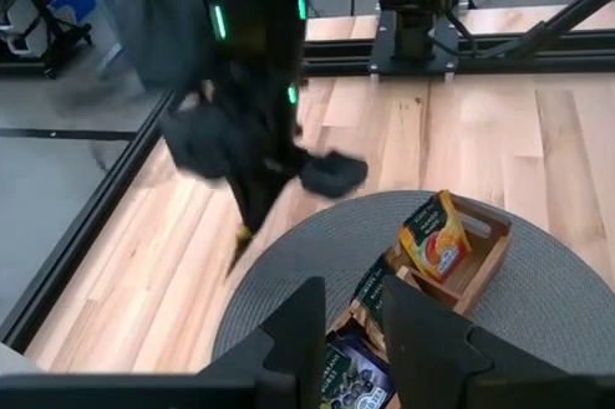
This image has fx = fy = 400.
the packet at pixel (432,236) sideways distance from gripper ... right 3.5 inches
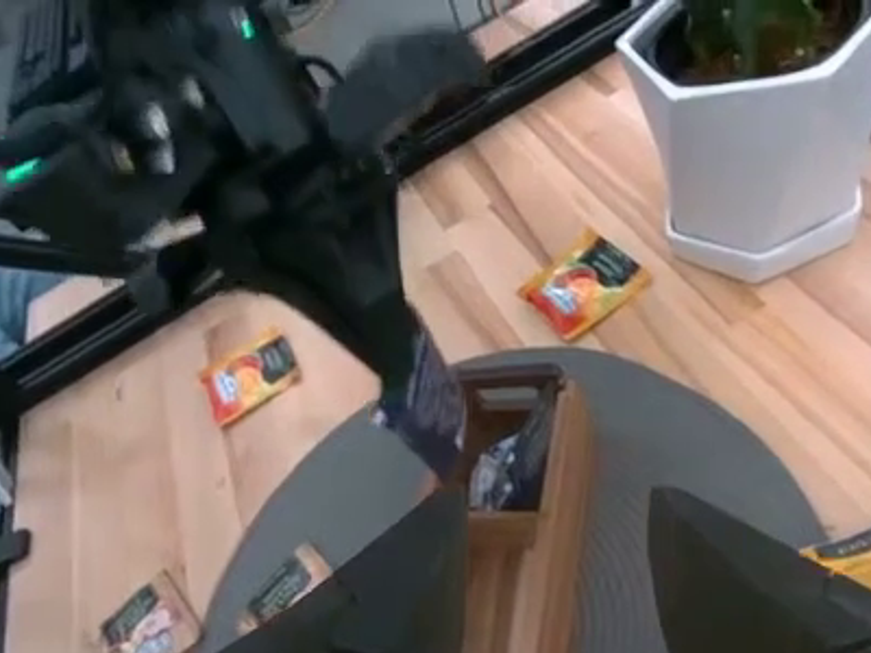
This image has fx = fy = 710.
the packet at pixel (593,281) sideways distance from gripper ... right 2.2 inches
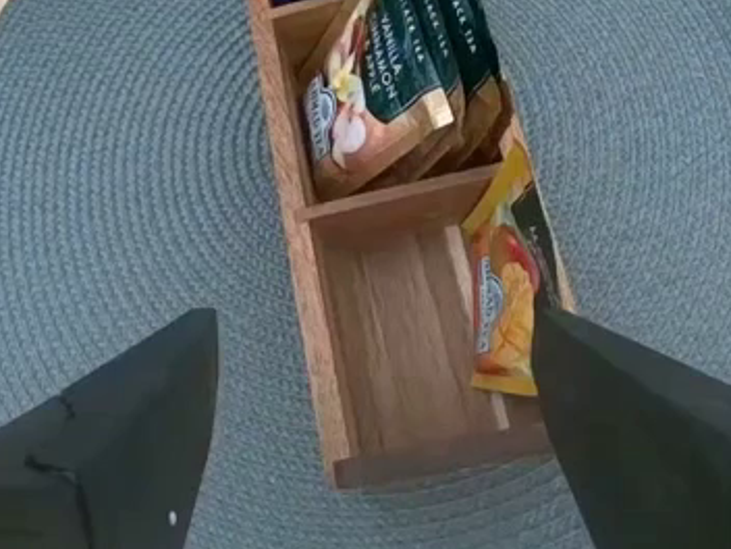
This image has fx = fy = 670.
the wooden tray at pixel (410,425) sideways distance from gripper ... right 0.8 inches
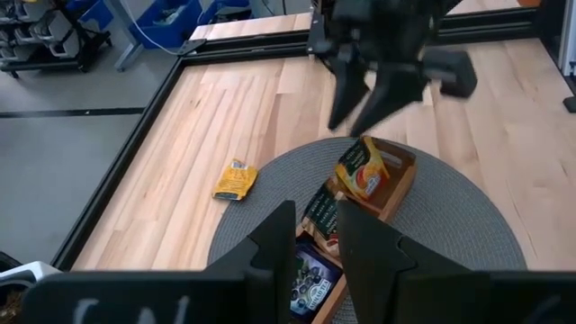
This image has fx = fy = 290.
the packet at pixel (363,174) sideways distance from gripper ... right 3.1 inches
